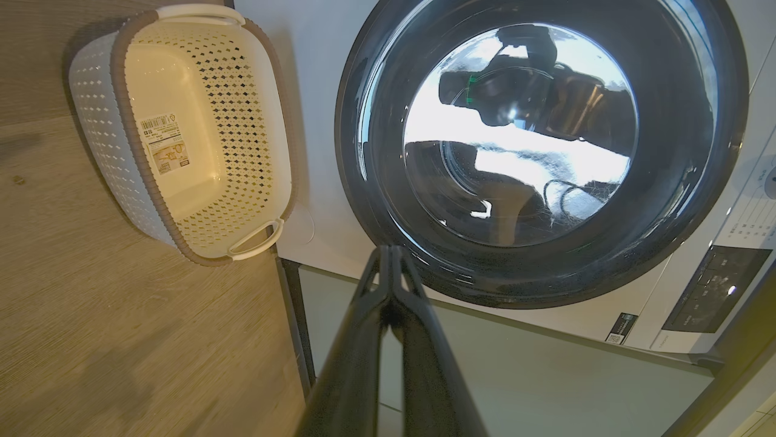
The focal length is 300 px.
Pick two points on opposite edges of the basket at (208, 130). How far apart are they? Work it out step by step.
Physical span ≈ 24.5 cm
Opposite edges: (99, 167), (282, 106)
Span in the image = √((282 − 99)² + (167 − 106)²) = 193 px
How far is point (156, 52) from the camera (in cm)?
39.8
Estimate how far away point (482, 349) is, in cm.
58.7
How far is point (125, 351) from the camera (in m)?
0.429
